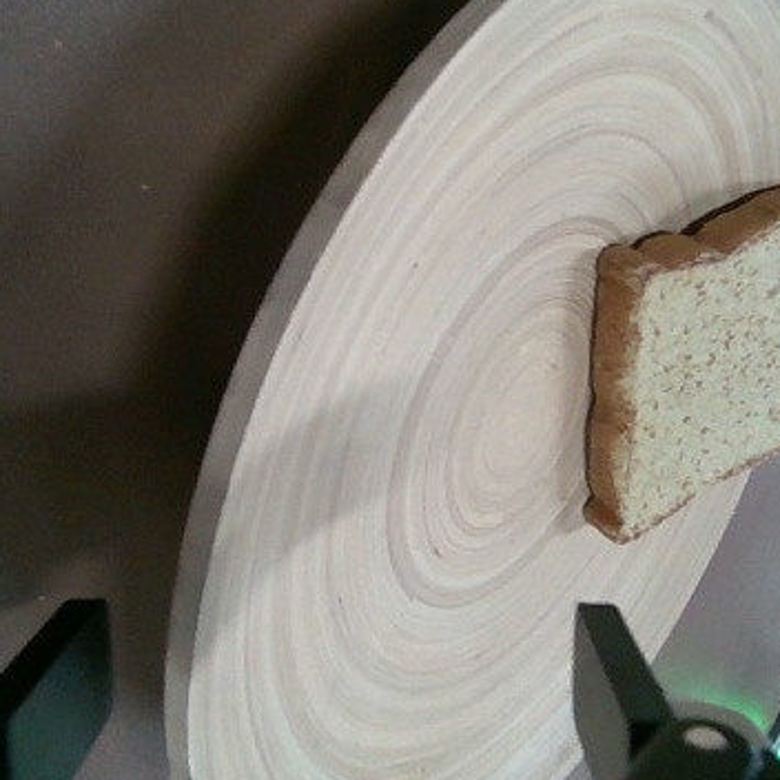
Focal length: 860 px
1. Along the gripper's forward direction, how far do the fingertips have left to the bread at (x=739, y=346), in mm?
152 millimetres.
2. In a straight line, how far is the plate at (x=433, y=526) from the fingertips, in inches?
3.8 inches.
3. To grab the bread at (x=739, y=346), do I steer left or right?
Right.
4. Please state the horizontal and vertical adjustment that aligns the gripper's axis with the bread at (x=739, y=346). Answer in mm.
Right 135 millimetres, up 45 millimetres.
